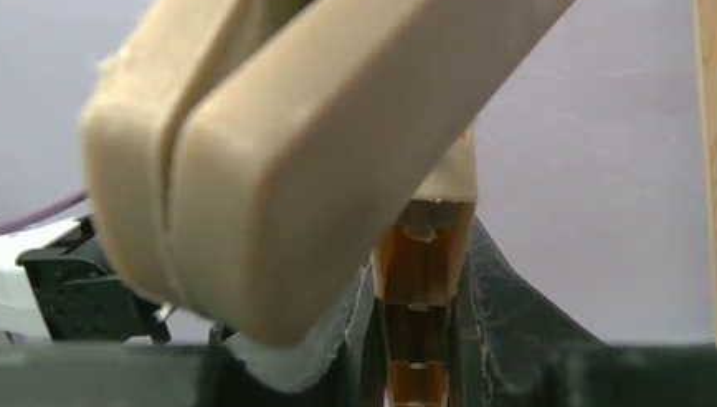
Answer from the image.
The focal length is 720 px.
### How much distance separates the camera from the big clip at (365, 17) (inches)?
2.3 in

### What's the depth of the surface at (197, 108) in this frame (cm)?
5.4 cm

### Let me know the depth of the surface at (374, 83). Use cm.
5.7 cm

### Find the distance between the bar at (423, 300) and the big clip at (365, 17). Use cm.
5.7 cm

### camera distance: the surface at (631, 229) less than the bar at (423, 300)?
No

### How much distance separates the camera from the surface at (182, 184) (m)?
0.054 m

